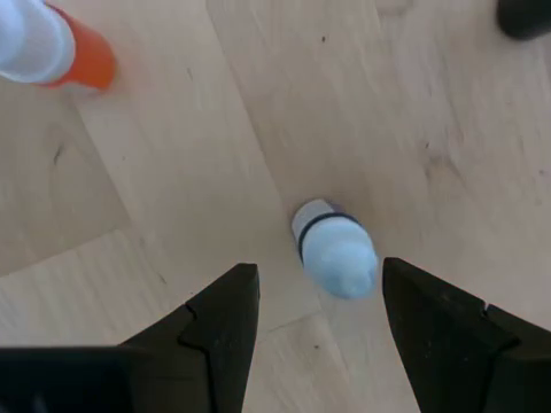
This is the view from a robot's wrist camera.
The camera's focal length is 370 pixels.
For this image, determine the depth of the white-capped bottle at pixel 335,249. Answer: 0.083 m
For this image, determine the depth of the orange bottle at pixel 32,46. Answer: 0.073 m
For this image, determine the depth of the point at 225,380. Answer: 0.068 m
